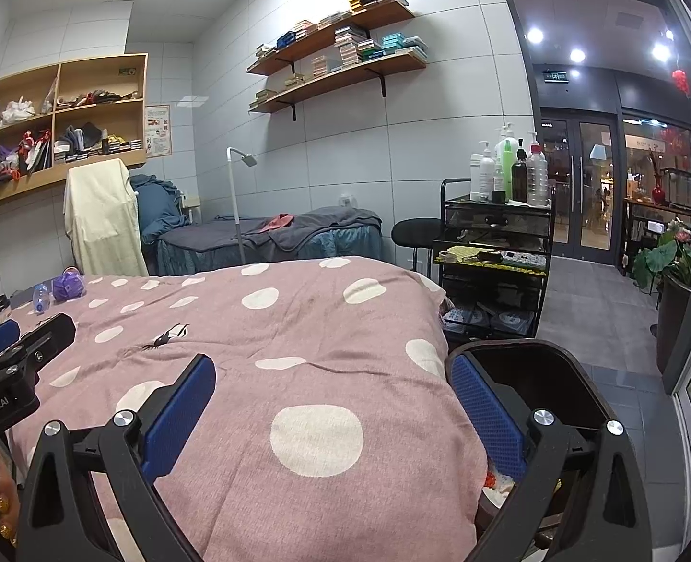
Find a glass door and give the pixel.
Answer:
(579, 180)

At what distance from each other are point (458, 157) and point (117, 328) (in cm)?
138.2

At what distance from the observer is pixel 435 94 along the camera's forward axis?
3.733 ft

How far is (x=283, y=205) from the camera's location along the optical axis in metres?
2.01

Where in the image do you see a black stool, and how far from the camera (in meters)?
(415, 233), 1.241 meters

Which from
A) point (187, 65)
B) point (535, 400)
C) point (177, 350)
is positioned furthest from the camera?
point (187, 65)

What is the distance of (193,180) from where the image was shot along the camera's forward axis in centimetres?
274.4

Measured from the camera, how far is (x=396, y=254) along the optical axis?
155.4 centimetres

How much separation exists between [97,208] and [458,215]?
5.850 ft

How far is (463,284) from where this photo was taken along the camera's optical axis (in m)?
0.91

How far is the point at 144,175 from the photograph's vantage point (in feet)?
7.29

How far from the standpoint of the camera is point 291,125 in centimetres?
174.1

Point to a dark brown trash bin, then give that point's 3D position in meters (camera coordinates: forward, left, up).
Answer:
(550, 372), at (0.366, -0.322, -0.145)

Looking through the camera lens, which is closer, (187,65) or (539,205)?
(539,205)

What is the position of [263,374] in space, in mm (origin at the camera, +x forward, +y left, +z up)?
(296, 86, -100)

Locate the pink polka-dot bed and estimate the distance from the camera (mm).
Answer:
[286,348], 422 mm

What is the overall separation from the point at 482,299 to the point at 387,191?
83.0cm

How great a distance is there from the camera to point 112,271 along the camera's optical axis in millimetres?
1276

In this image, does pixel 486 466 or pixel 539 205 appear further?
pixel 539 205

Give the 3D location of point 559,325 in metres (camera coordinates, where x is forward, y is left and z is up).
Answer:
(1.823, -1.652, -0.348)

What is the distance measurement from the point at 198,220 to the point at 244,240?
2.17m
